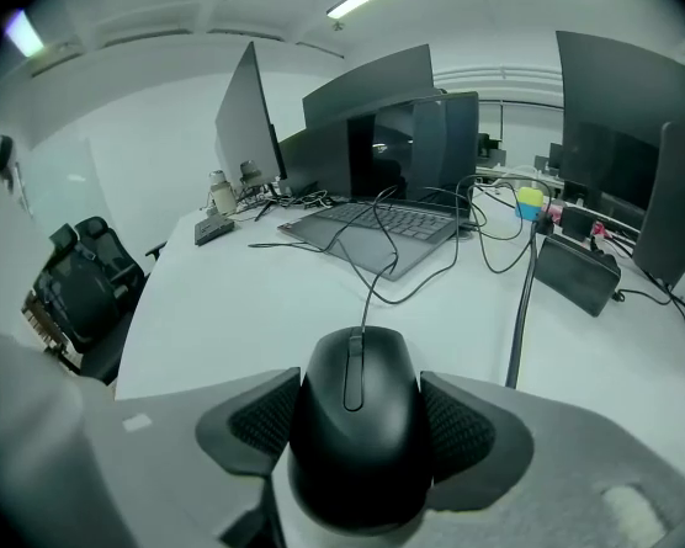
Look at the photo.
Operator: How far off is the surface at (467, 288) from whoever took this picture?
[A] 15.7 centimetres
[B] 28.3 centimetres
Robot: [A]
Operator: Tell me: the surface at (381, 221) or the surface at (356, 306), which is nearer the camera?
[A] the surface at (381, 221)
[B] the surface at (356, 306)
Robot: [B]
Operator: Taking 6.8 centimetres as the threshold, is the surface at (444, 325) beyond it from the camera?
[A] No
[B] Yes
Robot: [B]
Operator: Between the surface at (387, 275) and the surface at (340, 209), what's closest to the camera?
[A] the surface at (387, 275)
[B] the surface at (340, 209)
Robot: [A]
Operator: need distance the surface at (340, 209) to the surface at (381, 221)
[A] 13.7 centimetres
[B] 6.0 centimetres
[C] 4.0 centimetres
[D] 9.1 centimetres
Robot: [A]
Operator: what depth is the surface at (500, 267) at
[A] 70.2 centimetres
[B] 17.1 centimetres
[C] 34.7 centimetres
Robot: [B]
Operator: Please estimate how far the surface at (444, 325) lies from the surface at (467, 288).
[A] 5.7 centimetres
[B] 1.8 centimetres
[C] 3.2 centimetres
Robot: [A]
